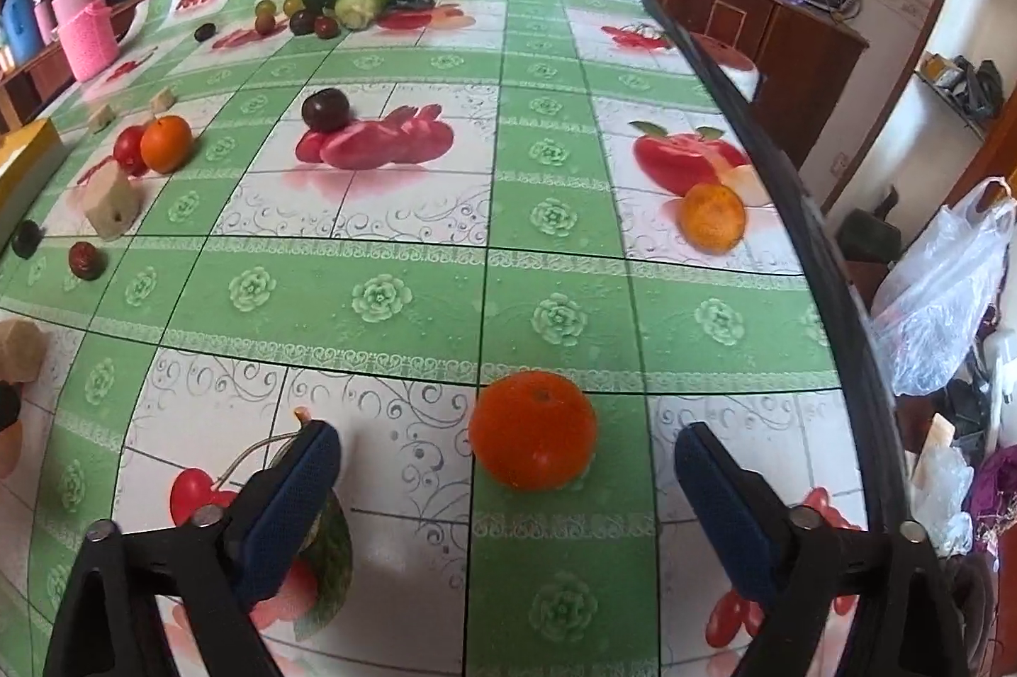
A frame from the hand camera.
1. If I exchange the positions of the dark brown-black fruit at pixel [324, 109] and the tangerine at pixel [534, 429], which way does the tangerine at pixel [534, 429] travel in this photo, right or left?
A. right
B. left
B
2. If the tangerine at pixel [534, 429] and the dark brown-black fruit at pixel [324, 109] were both pushed rightward across the camera's view, which of the dark brown-black fruit at pixel [324, 109] or the tangerine at pixel [534, 429] would be in the lead?
A. the tangerine
B. the dark brown-black fruit
A
